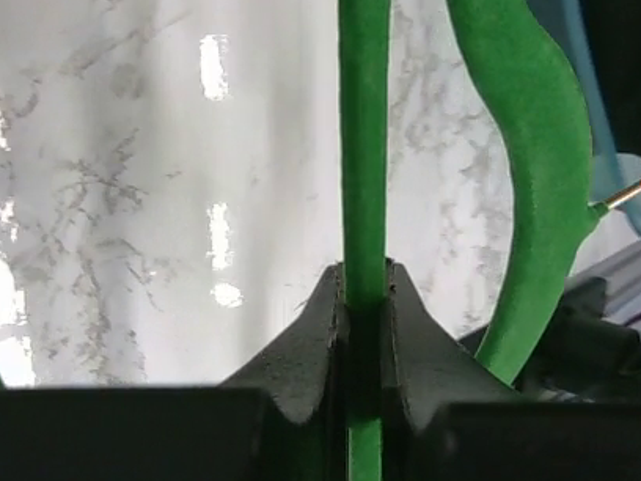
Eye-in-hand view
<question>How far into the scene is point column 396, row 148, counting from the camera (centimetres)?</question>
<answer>32.2 centimetres, roughly.</answer>
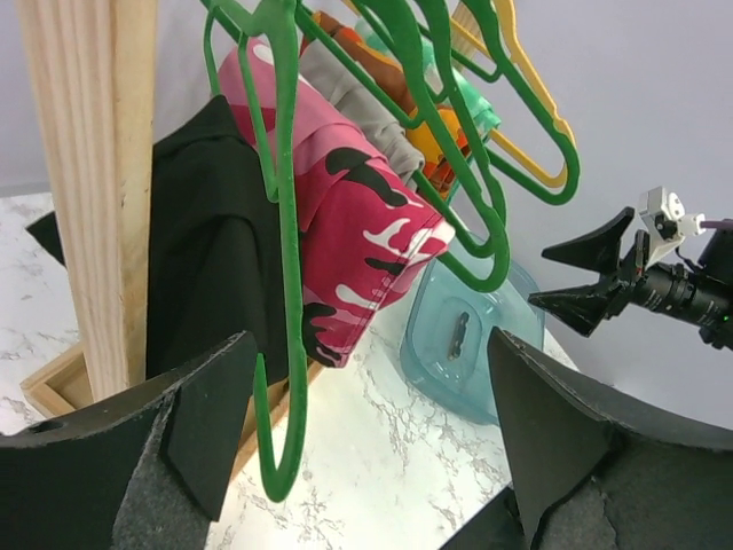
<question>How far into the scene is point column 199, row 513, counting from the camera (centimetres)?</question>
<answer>10.1 centimetres, roughly.</answer>
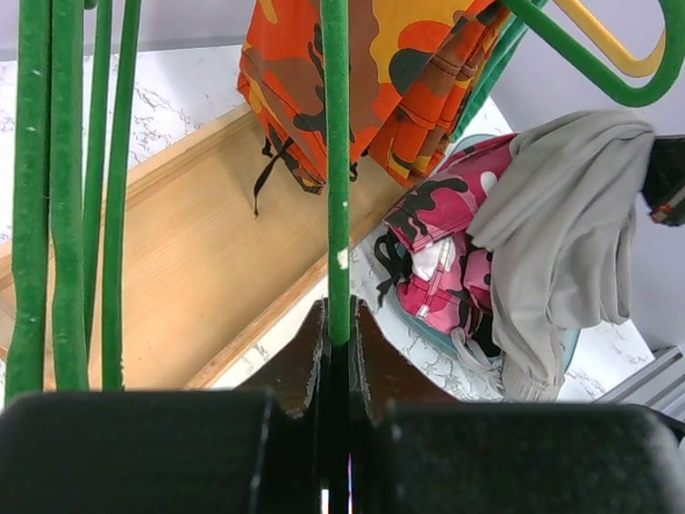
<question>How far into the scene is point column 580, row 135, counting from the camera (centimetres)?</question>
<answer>42.9 centimetres, roughly.</answer>
